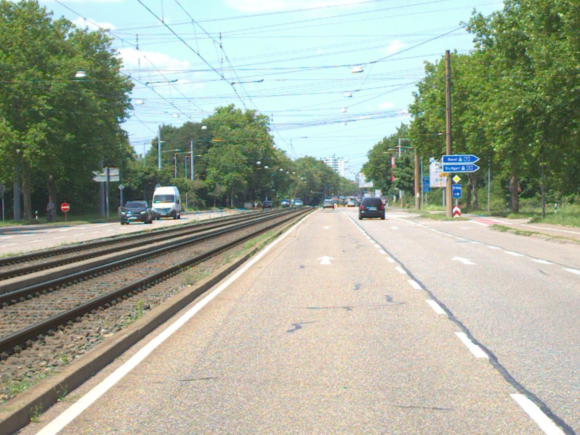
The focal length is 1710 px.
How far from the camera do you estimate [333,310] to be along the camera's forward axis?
24.3 meters

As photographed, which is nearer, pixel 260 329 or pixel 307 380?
pixel 307 380

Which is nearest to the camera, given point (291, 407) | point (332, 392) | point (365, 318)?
point (291, 407)

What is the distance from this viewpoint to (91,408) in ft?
41.8

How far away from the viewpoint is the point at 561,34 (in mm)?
74011

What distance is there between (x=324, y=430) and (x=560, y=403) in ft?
8.08

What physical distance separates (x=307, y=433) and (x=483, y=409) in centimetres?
193

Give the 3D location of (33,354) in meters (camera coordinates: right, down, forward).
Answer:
(-2.53, 1.34, 16.97)

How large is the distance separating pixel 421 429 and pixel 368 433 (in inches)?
17.7

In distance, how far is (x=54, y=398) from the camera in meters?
12.8

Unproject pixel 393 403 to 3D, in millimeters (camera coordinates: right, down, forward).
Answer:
(809, 1443, 13337)

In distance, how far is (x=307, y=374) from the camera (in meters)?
15.6

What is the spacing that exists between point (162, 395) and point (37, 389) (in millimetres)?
1033

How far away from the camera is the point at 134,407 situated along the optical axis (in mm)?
13131

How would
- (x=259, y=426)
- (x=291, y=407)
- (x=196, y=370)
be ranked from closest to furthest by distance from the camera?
(x=259, y=426), (x=291, y=407), (x=196, y=370)

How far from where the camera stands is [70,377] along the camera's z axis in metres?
14.5

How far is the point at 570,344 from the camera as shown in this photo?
1887 cm

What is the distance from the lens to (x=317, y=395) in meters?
13.9

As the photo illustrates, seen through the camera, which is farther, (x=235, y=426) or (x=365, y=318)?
(x=365, y=318)

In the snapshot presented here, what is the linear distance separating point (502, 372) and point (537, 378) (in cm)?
61

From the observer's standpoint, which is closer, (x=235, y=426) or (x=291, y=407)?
(x=235, y=426)

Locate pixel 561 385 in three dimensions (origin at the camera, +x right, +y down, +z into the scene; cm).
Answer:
(235, 144, 1478)

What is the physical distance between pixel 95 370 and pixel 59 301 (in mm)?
12217
